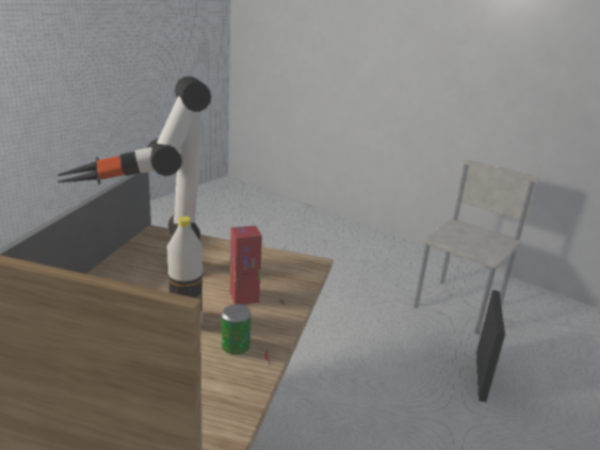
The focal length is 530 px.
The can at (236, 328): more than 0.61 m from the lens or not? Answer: yep
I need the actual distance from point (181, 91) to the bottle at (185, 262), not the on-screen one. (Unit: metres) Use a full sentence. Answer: The vector from point (181, 91) to the bottle at (185, 262) has a length of 0.47 m.
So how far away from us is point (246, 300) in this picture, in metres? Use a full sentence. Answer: Point (246, 300) sits 1.56 m from the camera.
